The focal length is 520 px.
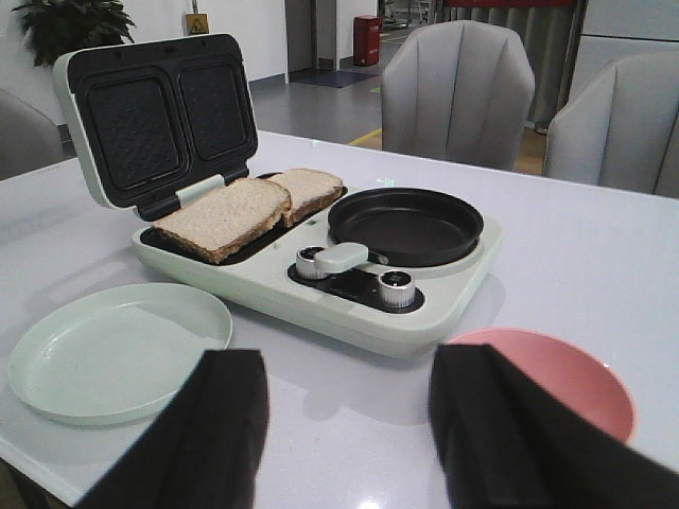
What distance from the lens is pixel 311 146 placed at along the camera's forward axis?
1.04 m

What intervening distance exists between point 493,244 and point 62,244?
1.742ft

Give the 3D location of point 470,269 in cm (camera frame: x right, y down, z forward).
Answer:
(12.7, 2.6, 49.6)

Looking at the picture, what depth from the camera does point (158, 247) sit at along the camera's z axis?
541 mm

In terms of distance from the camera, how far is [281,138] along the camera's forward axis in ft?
3.59

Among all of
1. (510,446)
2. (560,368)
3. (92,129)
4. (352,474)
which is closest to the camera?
(510,446)

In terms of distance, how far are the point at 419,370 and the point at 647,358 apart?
20.8 cm

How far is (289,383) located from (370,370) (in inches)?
2.84

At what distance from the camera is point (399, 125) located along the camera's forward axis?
1763 millimetres

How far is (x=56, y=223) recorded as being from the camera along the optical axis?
2.391 ft

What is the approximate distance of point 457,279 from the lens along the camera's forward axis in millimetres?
480

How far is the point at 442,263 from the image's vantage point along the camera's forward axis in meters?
0.50

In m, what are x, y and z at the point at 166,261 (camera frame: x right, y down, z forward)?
(-0.175, 0.020, 0.538)

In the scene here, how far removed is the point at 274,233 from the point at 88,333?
8.04 inches

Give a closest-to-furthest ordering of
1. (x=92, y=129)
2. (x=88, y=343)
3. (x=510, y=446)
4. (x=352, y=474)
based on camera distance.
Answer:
1. (x=510, y=446)
2. (x=352, y=474)
3. (x=88, y=343)
4. (x=92, y=129)

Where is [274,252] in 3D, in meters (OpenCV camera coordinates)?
(-0.063, 0.011, 0.526)

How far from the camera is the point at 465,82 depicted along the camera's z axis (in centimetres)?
173.2

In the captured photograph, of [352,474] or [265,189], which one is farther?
[265,189]

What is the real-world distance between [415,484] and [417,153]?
156.6 centimetres

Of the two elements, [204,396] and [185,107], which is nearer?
[204,396]

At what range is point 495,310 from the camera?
540 millimetres

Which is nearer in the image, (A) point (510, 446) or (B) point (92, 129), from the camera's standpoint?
(A) point (510, 446)

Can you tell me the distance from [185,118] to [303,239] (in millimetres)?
220
